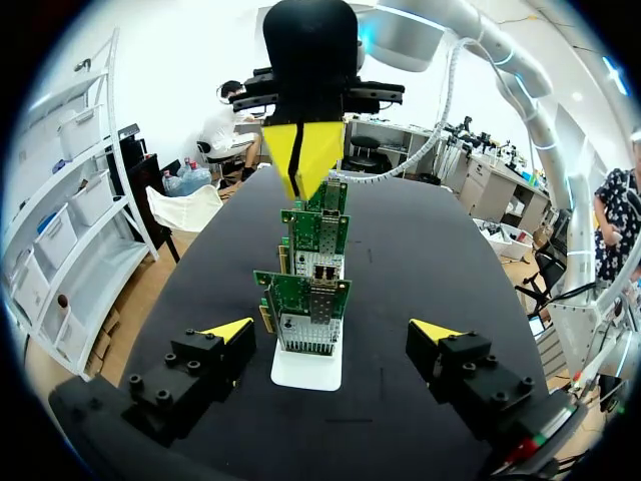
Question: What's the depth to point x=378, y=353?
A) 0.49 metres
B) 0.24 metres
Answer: B

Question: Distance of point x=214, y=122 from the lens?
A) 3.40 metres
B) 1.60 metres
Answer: B

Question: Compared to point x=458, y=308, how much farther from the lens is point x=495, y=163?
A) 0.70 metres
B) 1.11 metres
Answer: B

